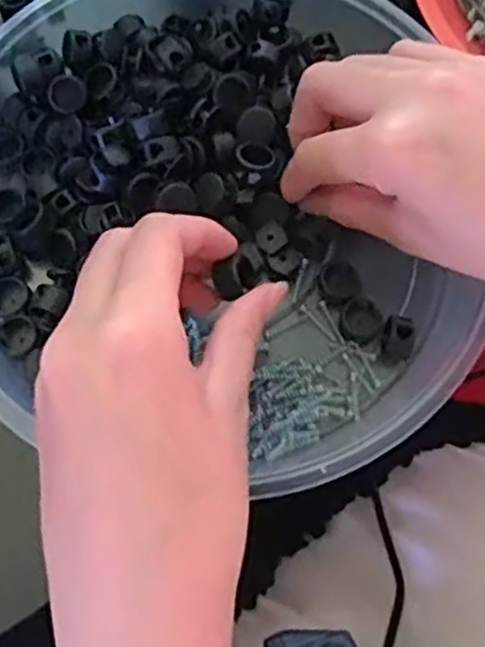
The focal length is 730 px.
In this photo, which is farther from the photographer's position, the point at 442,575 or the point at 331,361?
the point at 442,575

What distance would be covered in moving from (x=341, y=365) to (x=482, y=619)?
0.539ft

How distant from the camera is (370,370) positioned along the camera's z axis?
1.001 ft

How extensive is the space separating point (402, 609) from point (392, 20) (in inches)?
12.43

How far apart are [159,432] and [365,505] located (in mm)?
315

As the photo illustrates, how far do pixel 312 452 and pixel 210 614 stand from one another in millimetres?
91

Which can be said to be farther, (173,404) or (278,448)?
(278,448)

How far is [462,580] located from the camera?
41.7 cm

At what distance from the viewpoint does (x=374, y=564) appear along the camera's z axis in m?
0.46

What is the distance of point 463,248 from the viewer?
0.25 m

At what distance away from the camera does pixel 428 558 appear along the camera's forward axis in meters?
0.45

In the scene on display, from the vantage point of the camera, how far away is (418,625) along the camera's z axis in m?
0.42

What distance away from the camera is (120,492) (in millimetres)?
205

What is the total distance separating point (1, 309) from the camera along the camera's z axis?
30.4cm

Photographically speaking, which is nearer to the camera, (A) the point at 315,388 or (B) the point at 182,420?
(B) the point at 182,420

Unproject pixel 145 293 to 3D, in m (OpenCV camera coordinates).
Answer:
(-0.028, -0.009, 0.211)

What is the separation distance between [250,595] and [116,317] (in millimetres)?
324

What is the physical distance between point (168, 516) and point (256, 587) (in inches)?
11.78

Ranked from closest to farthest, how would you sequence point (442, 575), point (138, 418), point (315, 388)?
point (138, 418)
point (315, 388)
point (442, 575)

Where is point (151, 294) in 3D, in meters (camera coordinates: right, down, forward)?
(-0.027, -0.008, 0.212)

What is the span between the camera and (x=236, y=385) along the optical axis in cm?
23.7

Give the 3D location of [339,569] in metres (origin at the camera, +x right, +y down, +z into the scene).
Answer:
(0.058, 0.146, 0.468)

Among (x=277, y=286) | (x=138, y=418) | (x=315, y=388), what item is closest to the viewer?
(x=138, y=418)
